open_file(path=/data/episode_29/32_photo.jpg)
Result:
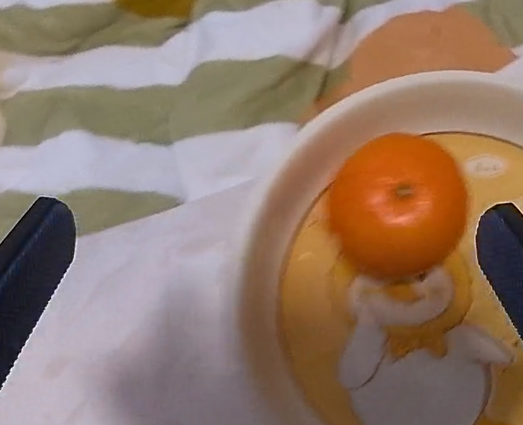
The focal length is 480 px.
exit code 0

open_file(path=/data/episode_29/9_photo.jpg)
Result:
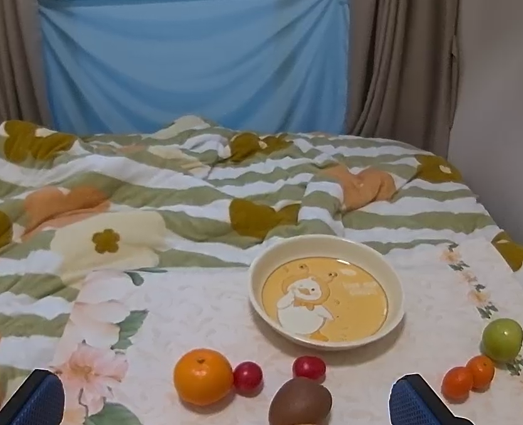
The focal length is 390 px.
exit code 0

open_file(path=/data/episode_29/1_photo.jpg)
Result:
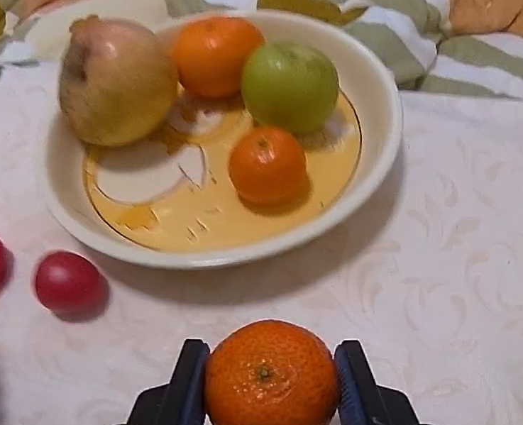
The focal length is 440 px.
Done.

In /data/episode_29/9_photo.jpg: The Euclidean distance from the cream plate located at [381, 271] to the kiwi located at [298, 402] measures 241 millimetres.
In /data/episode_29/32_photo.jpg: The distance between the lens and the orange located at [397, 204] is 169 millimetres.
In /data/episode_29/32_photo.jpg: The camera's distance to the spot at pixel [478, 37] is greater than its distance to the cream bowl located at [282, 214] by 209 millimetres.
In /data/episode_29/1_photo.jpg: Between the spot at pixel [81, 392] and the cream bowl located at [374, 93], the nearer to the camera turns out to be the spot at pixel [81, 392].
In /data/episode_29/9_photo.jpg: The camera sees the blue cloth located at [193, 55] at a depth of 1514 millimetres.
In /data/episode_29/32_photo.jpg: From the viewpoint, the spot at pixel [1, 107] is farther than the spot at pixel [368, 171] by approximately 299 millimetres.
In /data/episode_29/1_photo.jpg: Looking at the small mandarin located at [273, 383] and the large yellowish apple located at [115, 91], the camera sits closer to the small mandarin.
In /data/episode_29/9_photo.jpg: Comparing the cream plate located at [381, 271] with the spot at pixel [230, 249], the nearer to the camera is the cream plate located at [381, 271].
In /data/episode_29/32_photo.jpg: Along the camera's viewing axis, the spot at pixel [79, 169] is 422 millimetres out.
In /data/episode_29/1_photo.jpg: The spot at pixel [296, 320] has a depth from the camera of 186 millimetres.
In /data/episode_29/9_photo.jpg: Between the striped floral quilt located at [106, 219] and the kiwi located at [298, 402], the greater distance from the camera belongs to the striped floral quilt.
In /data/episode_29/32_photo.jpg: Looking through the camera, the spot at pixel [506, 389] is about 180 millimetres away.
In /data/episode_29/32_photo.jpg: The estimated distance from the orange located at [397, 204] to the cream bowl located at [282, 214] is 50 millimetres.
